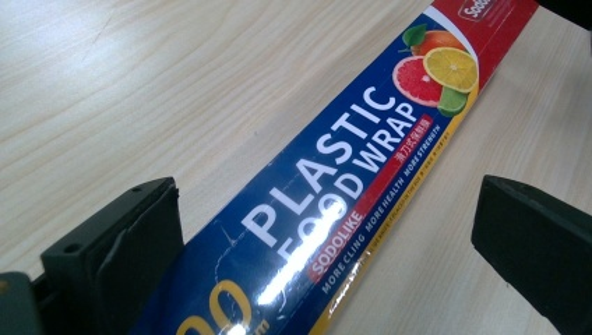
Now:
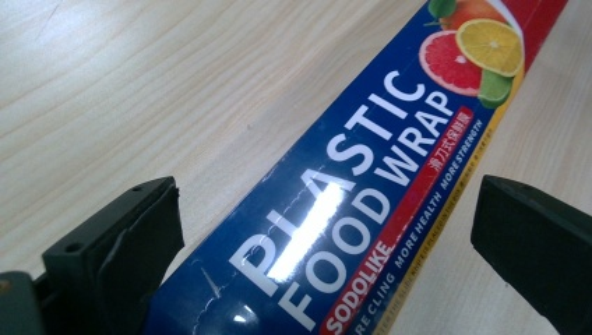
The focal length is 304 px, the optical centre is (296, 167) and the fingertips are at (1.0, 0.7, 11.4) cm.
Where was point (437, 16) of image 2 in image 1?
[409, 44]
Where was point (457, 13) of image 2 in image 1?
[425, 42]
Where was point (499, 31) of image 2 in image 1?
[458, 57]
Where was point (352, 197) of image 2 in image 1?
[335, 179]
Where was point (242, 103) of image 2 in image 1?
[250, 114]
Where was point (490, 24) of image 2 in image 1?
[452, 51]
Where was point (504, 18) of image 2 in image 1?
[464, 47]
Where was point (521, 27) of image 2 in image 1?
[477, 54]
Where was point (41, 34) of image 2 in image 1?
[86, 56]
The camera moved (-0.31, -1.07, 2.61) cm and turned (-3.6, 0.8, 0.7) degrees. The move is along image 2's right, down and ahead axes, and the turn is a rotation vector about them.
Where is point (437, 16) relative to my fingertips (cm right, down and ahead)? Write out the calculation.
Match in image 1: (409, 44)
Lens distortion: small
Corrected for the turn = (409, 44) rotated by (3.6, -0.8, -0.7) degrees = (406, 20)
Disparity in x = 406 - 437 = -31 px
Pixels from centre = 406 - 296 = 110 px
Depth = (focal length × move right - pixels from centre × move ahead) / disparity = (304 × (-0.31) - 110 × 2.61) / (-31) = (-94.24 - 287.1) / (-31) = -381.34 / (-31) = 12.3 cm
Right of the camera = (x - centre x) × depth / focal length = (437 - 296) × 12.3 / 304 = 5.7 cm
Down from the camera = (y - centre y) × depth / focal length = (16 - 167) × 12.3 / 304 = -6.1 cm
From the fingertips = (right, down, depth) - fingertips = (5.7, -6.1, 12.3) - (1.0, 0.7, 11.4) = (4.7, -6.8, 0.9) cm
If I closed now, would that point be between the fingertips? no
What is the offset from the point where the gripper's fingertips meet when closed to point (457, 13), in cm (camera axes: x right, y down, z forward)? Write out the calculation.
Match in image 1: (425, 42)
Lens distortion: small
Corrected for the turn = (425, 42) rotated by (3.6, -0.8, -0.7) degrees = (422, 18)
Disparity in x = 422 - 457 = -35 px
Pixels from centre = 422 - 296 = 126 px
Depth = (focal length × move right - pixels from centre × move ahead) / disparity = (304 × (-0.31) - 126 × 2.61) / (-35) = (-94.24 - 328.86) / (-35) = -423.1 / (-35) = 12.1 cm
Right of the camera = (x - centre x) × depth / focal length = (457 - 296) × 12.1 / 304 = 6.4 cm
Down from the camera = (y - centre y) × depth / focal length = (13 - 167) × 12.1 / 304 = -6.1 cm
From the fingertips = (right, down, depth) - fingertips = (6.4, -6.1, 12.1) - (1.0, 0.7, 11.4) = (5.4, -6.8, 0.7) cm
If I closed now, would that point be between the fingertips? no
